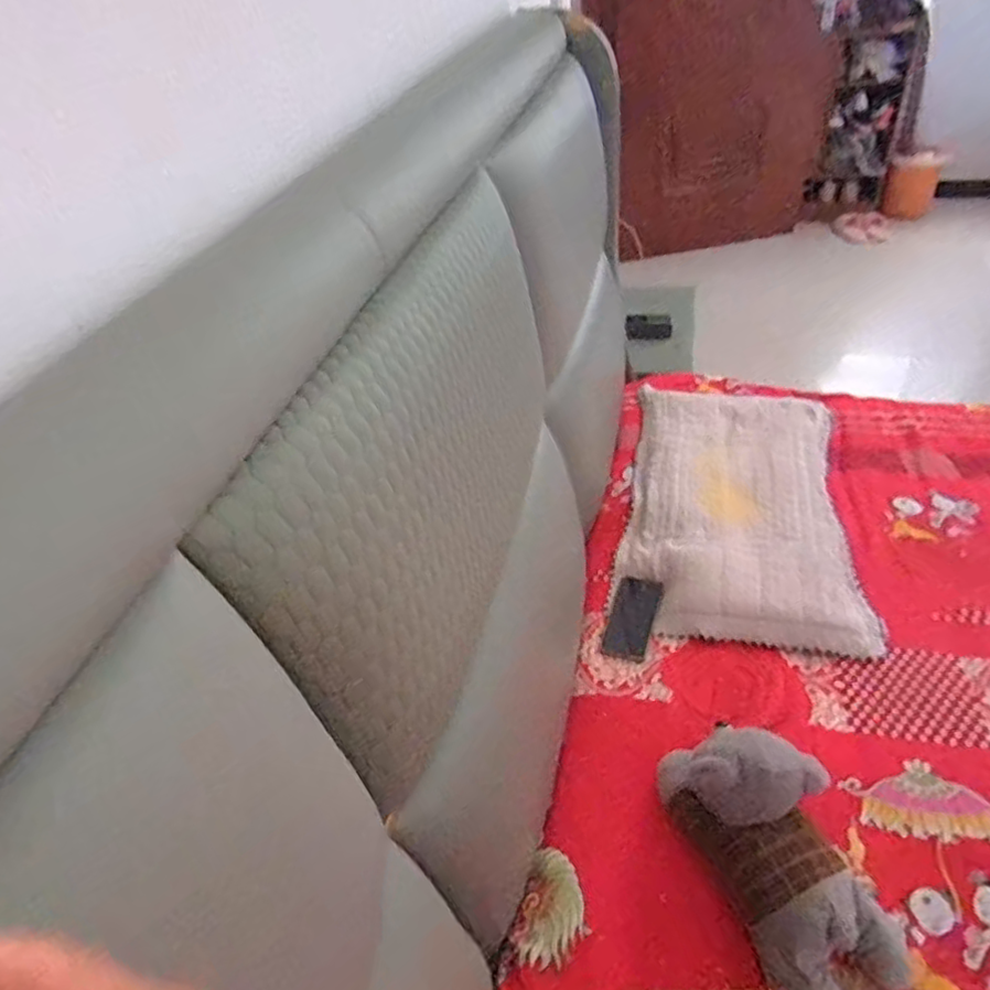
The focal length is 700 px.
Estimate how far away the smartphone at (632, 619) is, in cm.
115.6
